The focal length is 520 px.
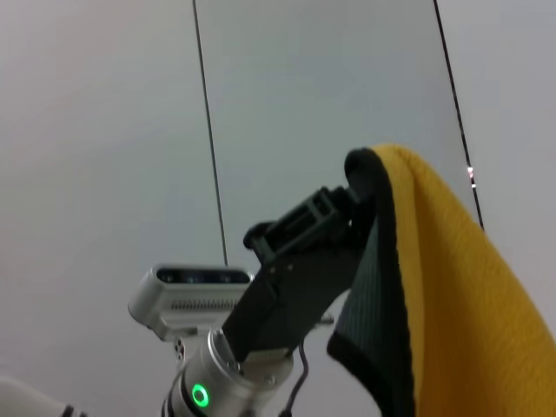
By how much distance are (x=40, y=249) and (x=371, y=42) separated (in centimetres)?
60.0

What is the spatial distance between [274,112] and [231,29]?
15.3cm

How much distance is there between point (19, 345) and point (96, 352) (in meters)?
0.108

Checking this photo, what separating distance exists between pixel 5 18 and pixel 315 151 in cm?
54.6

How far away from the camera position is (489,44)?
0.739 metres

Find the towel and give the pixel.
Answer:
(452, 287)

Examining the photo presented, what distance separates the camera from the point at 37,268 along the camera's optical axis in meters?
0.775

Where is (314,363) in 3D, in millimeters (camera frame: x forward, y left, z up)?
(758, -43, -221)

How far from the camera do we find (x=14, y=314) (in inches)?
29.78

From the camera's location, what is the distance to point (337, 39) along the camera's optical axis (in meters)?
0.848

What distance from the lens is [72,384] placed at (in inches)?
29.06

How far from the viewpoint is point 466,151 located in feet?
2.674

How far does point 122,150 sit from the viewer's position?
819mm

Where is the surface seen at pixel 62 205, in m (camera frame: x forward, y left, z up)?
(0.798, 0.334, 0.007)

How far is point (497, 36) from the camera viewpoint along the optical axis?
724mm
